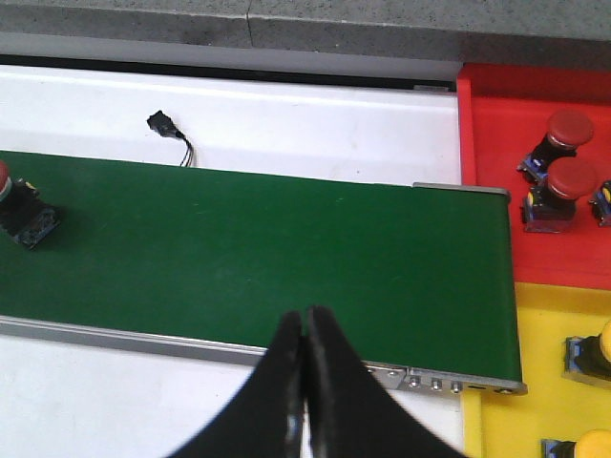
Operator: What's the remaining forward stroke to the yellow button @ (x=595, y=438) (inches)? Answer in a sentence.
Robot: For the fingertips to be even with the yellow button @ (x=595, y=438), the arm must advance 4.8 in.
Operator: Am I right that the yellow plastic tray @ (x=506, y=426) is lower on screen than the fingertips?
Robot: Yes.
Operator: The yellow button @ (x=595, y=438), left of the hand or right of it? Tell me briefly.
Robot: The yellow button @ (x=595, y=438) lies to the gripper's right.
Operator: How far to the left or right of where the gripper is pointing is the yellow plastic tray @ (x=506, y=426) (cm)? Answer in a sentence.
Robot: The lateral move that lines the hand up with the yellow plastic tray @ (x=506, y=426) is 15.1 cm to the right.
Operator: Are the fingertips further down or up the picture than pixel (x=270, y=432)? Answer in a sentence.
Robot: In the picture, the fingertips appear further up.
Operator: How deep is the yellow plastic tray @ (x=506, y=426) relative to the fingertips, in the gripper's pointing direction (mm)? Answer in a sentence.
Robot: Projected onto the approach axis, the distance from the fingertips to the yellow plastic tray @ (x=506, y=426) comes to 177 mm.
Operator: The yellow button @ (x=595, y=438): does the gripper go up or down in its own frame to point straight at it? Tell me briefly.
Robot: It's down.
